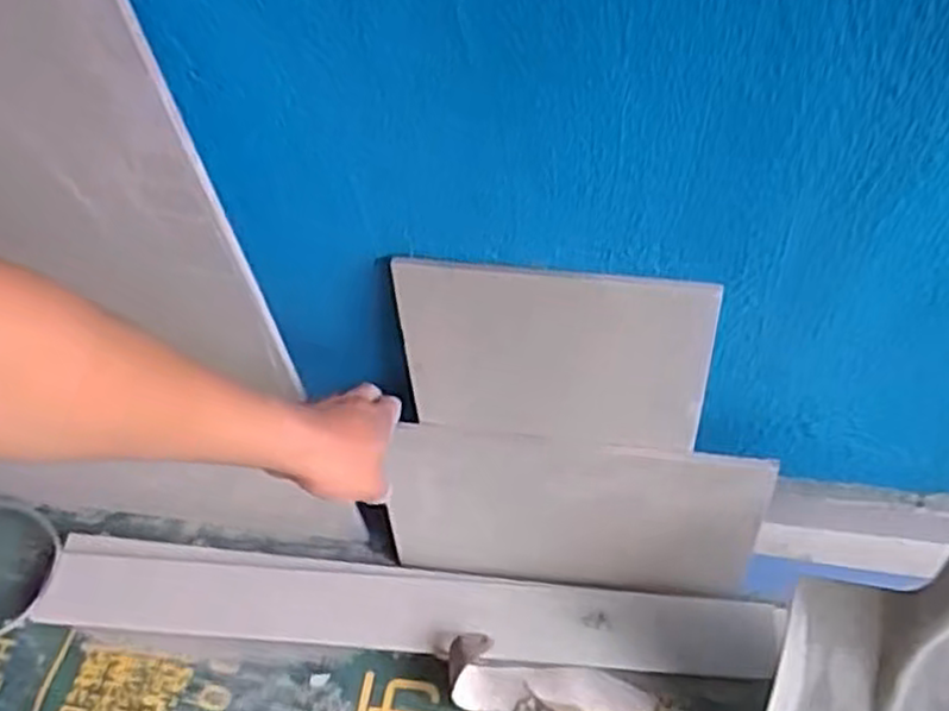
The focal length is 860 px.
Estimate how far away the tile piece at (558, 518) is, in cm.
81.5
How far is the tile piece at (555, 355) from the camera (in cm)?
67.8
